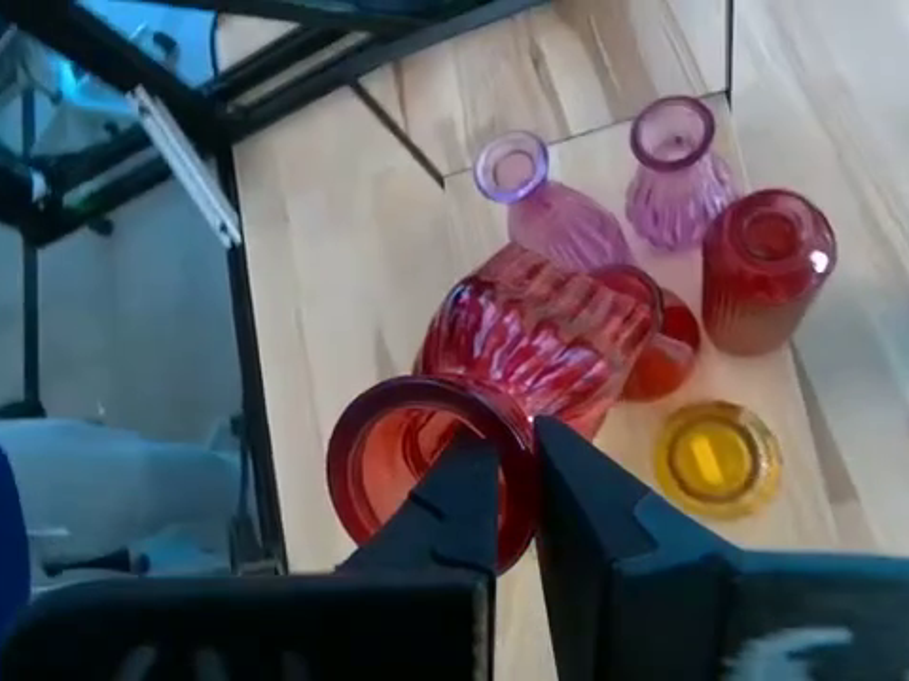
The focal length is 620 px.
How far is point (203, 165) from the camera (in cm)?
57.6
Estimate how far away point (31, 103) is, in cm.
203.3
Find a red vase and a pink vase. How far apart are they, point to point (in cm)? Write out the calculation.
Red vase: pixel (771, 243), depth ~ 24.5 cm
Pink vase: pixel (678, 195), depth ~ 30.6 cm
Offset in the image plane ~ 3.6 cm
Depth offset = 30.6 - 24.5 = 6.1 cm
Straight-line distance = sqrt(offset in the image plane**2 + depth offset**2) = sqrt(3.6**2 + 6.1**2) = 7.1 cm
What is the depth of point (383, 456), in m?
0.115
